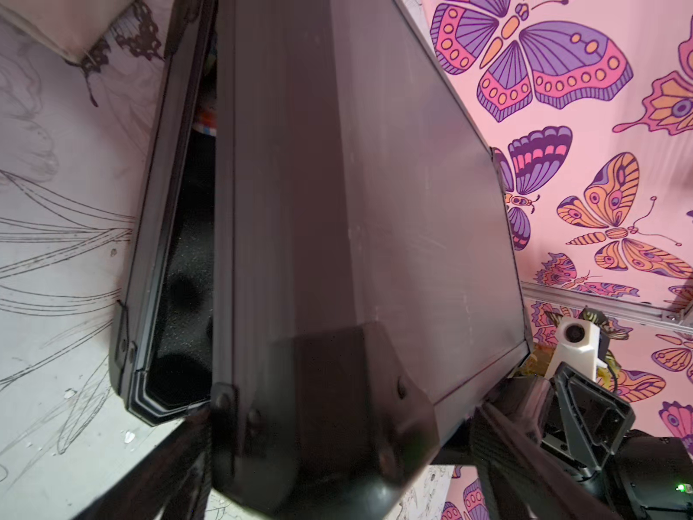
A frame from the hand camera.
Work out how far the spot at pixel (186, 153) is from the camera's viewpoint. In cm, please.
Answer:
14.1cm
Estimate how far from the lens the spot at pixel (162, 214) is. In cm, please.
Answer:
13.4cm
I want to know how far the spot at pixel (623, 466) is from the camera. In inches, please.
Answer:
9.3in
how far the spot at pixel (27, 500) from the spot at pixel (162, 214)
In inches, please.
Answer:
6.0in
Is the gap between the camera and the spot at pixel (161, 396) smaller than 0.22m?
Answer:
yes
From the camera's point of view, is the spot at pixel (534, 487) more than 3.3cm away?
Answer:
yes
